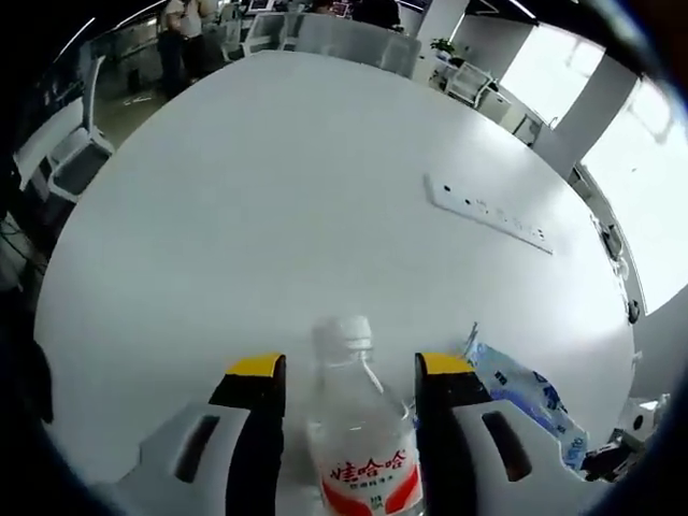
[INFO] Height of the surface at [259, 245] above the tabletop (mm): 0
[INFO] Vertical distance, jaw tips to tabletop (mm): 24
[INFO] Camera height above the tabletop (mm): 154
